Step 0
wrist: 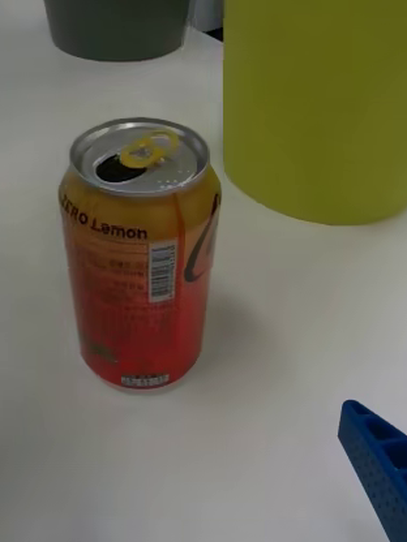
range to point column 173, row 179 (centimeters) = 19.2
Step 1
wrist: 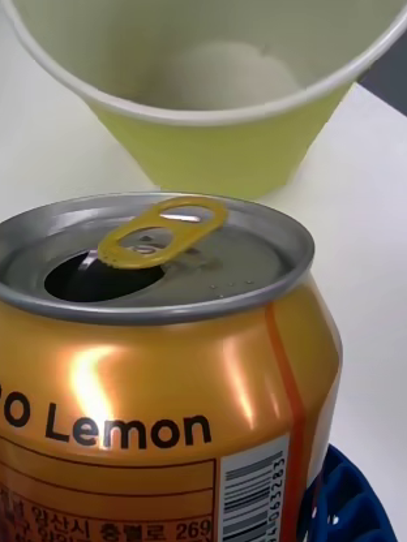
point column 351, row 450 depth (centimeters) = 41.2
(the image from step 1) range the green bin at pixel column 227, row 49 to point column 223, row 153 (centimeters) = 24.3
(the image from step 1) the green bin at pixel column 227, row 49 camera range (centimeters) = 45.9
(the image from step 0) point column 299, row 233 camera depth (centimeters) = 37.1
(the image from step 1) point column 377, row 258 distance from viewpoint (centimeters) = 43.5
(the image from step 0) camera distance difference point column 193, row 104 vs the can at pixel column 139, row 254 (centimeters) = 30.7
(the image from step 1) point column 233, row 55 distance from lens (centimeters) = 45.8
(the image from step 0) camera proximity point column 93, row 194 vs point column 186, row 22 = point column 93, row 194
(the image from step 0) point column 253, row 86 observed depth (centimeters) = 34.0
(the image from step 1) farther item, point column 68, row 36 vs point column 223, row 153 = point column 68, row 36
